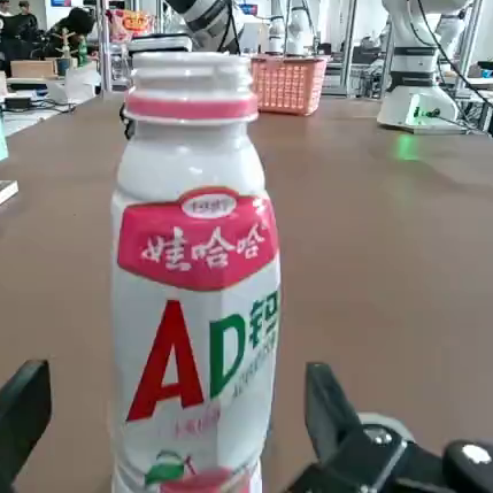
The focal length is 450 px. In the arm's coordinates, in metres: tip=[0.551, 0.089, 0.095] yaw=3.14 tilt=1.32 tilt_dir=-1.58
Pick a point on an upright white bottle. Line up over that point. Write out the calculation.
Upright white bottle: pixel (197, 287)
Where the gripper would land: (180, 368)
Gap right in the image ≈ 0.006 m
Gap up in the image ≈ -0.012 m (measured parallel to the ground, though from here the point appears above the landing spot)
Image right, in the arm's axes = (cos(yaw), sin(yaw)) = (cos(3.14), sin(3.14)) = (-1.000, 0.002)
Image up, in the arm's axes = (-sin(yaw), cos(yaw)) = (-0.002, -1.000)
Move = gap right × image right + gap up × image up = 0.006 × (-1.000, 0.002) + (-0.012) × (-0.002, -1.000) = (-0.006, 0.012) m
New position = tip + move = (0.551, 0.089) + (-0.006, 0.012) = (0.545, 0.101) m
Length of the move = √((-0.006)² + 0.012²) = 0.013 m
Lined up to begin with (within 0.02 m)? 0.013 < 0.02, so yes
